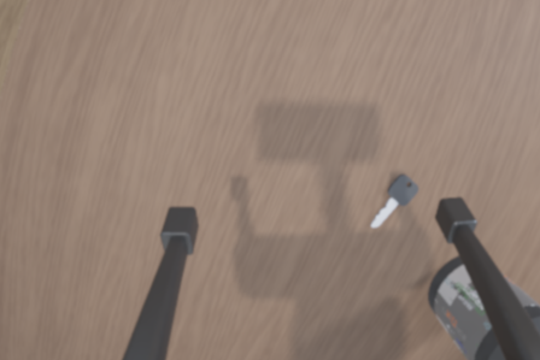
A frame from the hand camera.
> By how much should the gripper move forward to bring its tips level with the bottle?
1.1 centimetres.
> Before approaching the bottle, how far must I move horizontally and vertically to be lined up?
Right 11.4 centimetres, then down 11.1 centimetres.
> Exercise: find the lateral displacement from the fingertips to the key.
Right 7.3 centimetres.
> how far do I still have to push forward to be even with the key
10.3 centimetres.
